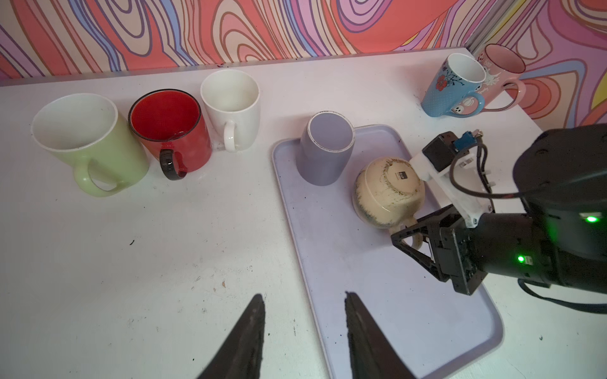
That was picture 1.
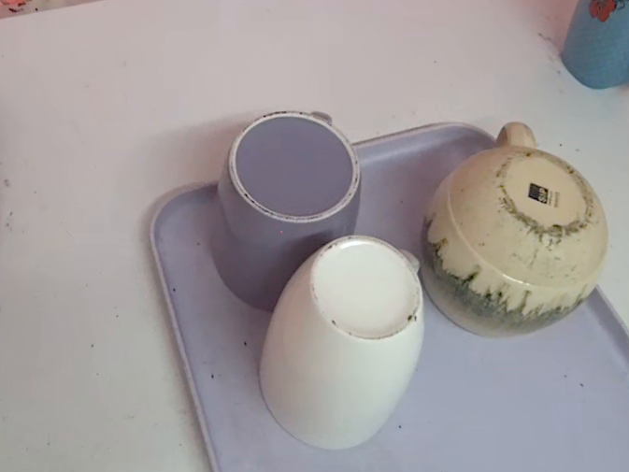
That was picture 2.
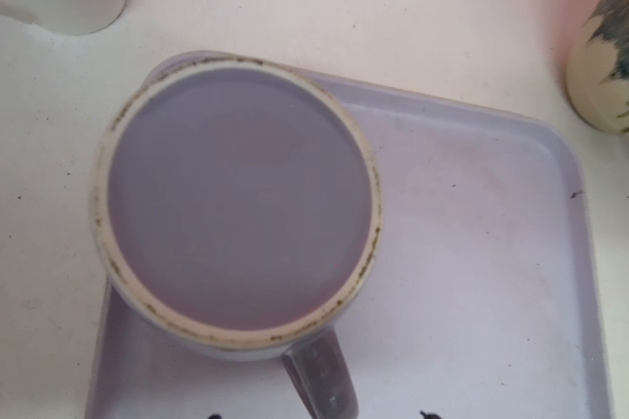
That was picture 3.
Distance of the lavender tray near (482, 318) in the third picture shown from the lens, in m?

0.189

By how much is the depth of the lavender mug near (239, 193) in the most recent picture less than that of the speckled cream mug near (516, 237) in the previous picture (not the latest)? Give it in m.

0.249

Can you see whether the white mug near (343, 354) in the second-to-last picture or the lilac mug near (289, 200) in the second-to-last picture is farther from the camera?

lilac mug

